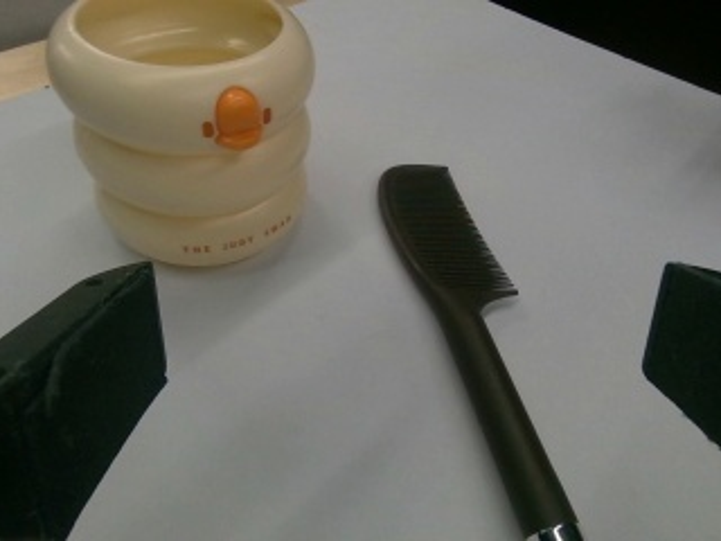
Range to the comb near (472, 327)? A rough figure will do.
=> The distance between the lens and the comb near (472, 327) is 8 inches.
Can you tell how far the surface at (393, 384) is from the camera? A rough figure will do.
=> The surface at (393, 384) appears at a camera distance of 8 inches.
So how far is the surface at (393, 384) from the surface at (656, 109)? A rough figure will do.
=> The straight-line distance between the surface at (393, 384) and the surface at (656, 109) is 13 inches.
